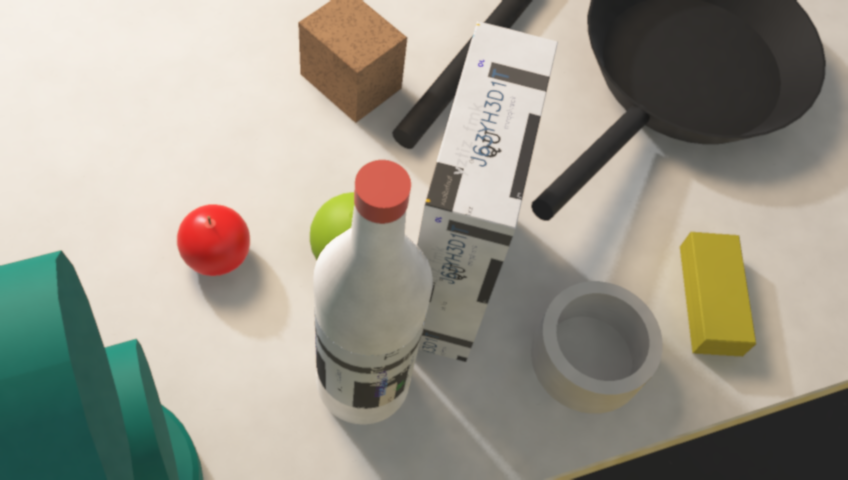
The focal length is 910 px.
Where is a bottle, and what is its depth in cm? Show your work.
Pixel: (370, 301)
Endpoints: (313, 278), (427, 304)
Size in pixels = √((427 − 313)² + (304 − 278)²) = 117 px
True size ≈ 7.3 cm
Depth = focal length × true size ÷ size in pixels = 910 × 7.3 ÷ 117 = 56.8 cm
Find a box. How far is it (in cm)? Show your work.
Pixel: (352, 56)
Endpoints: (308, 15), (395, 92)
Size in pixels = √((395 − 308)² + (92 − 15)²) = 116 px
True size ≈ 11.0 cm
Depth = focal length × true size ÷ size in pixels = 910 × 11.0 ÷ 116 = 86.3 cm
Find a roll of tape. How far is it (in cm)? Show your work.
Pixel: (617, 316)
Endpoints: (566, 406), (627, 290)
Size in pixels = √((627 − 566)² + (406 − 290)²) = 131 px
True size ≈ 10.7 cm
Depth = focal length × true size ÷ size in pixels = 910 × 10.7 ÷ 131 = 74.3 cm
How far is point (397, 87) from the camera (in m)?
0.88
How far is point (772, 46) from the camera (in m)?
0.95
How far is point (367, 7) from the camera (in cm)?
83.3
